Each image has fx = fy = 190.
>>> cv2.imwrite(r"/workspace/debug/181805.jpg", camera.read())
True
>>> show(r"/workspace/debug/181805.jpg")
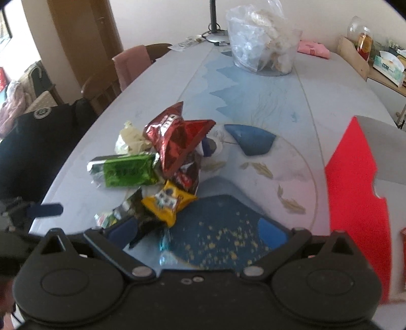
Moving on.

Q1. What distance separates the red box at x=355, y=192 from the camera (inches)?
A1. 6.0 inches from the camera.

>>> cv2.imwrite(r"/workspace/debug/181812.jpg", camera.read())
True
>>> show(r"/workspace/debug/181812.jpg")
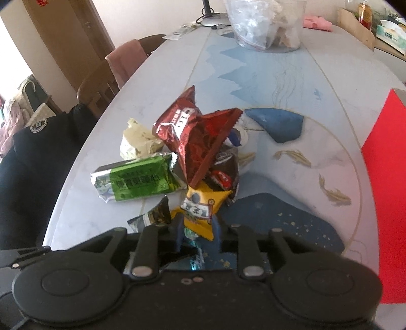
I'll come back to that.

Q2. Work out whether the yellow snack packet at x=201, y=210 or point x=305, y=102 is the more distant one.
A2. The farther one is point x=305, y=102.

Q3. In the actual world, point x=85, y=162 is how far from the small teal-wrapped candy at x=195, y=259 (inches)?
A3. ~10.4 inches

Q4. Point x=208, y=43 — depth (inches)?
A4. Estimated at 18.2 inches.

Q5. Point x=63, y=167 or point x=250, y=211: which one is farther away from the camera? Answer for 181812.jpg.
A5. I think point x=63, y=167.

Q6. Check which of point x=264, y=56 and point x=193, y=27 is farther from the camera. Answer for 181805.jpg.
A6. Probably point x=193, y=27.

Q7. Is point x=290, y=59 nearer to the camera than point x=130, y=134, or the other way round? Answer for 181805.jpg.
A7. That would be point x=130, y=134.

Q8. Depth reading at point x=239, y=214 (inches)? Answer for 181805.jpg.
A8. It's 9.1 inches away.

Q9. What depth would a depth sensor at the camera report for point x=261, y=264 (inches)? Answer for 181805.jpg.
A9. Depth: 2.4 inches.

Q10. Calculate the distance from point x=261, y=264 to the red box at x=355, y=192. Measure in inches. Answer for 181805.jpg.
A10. Just about 6.9 inches.

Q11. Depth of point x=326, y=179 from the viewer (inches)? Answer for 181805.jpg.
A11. Around 9.5 inches.

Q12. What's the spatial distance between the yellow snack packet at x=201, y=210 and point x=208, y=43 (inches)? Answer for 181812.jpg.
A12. About 19.8 inches, straight-line.

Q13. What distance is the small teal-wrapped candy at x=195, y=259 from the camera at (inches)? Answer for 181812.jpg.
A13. About 6.7 inches.

